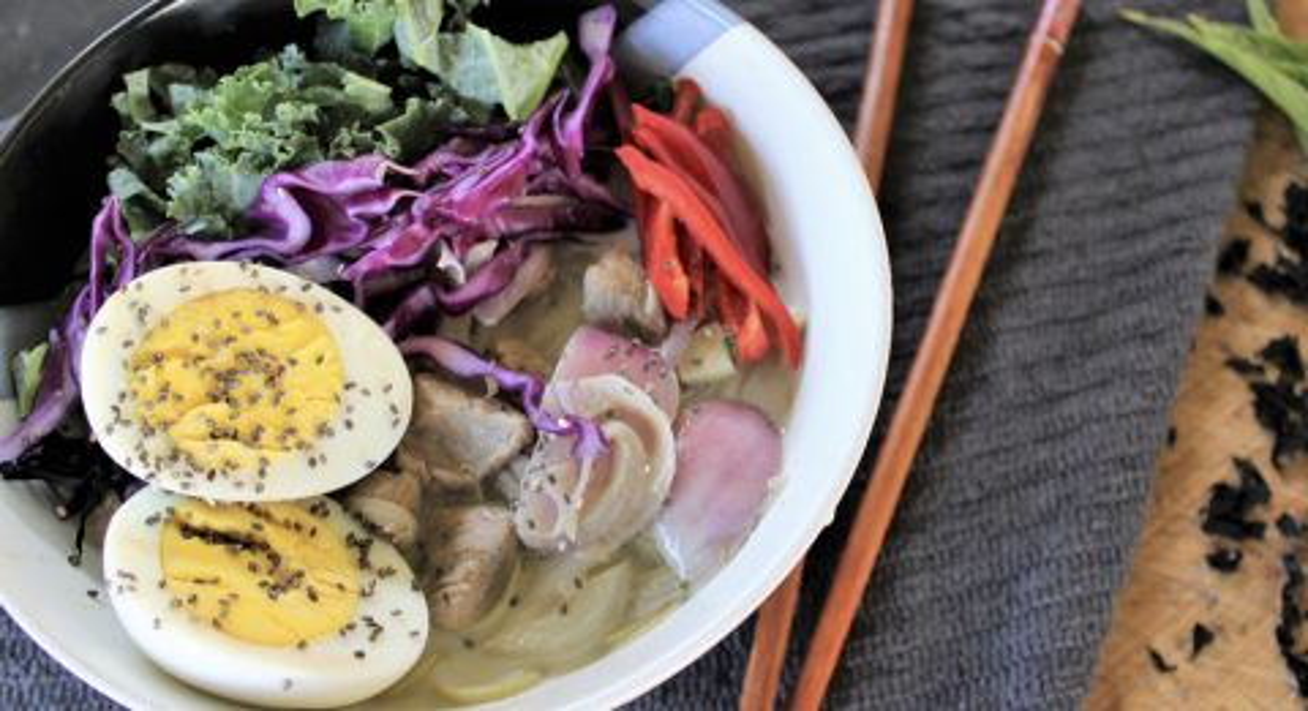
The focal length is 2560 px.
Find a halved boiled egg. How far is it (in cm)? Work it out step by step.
Pixel: (241, 385)
Opposite edges: (83, 360), (410, 409)
Size in pixels = sqrt((410 - 83)^2 + (409 - 360)^2) = 331 px
Physical size: about 5.6 cm
Depth = focal length * physical size / size in pixels = 2560 * 5.6 / 331 = 43.3 cm
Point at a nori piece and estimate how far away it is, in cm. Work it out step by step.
Pixel: (1238, 505)
Opposite edges: (1222, 535), (1254, 467)
Size in pixels = sqrt((1254 - 1222)^2 + (535 - 467)^2) = 75 px
Physical size: about 1.4 cm
Depth = focal length * physical size / size in pixels = 2560 * 1.4 / 75 = 47.8 cm
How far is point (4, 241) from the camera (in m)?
0.445
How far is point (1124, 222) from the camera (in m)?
0.507
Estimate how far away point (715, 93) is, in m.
0.477
